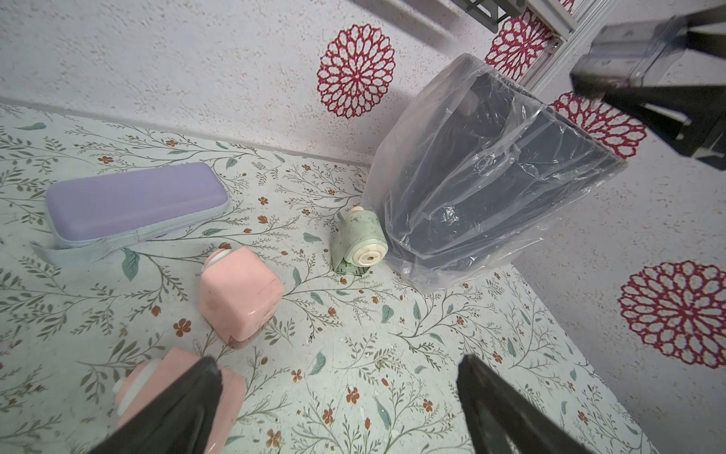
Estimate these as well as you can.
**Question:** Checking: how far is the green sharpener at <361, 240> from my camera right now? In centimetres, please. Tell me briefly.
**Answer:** Depth: 33.8 centimetres.

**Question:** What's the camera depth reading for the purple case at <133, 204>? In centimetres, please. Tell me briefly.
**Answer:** Roughly 27.1 centimetres from the viewpoint.

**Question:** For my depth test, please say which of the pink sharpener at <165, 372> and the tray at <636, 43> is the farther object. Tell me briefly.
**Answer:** That would be the tray.

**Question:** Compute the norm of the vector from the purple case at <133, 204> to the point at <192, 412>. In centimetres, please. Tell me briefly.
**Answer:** Looks like 27.8 centimetres.

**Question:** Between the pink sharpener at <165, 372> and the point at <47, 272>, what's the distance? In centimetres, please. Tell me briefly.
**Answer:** Approximately 18.7 centimetres.

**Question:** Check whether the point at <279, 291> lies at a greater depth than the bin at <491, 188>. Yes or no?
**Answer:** No.

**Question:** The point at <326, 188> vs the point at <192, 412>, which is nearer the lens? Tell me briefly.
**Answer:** The point at <192, 412> is closest.

